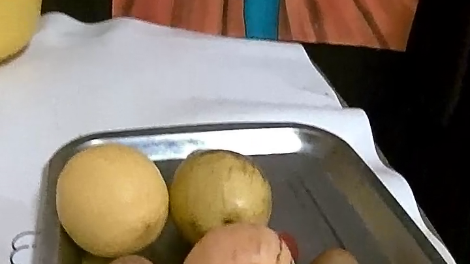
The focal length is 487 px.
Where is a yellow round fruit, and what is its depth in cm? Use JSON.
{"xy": [112, 199], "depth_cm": 21.9}
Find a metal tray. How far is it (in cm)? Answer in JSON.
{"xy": [355, 168], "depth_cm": 31.1}
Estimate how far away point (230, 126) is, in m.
0.340
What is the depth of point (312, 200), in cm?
30.0
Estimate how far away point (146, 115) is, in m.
0.378
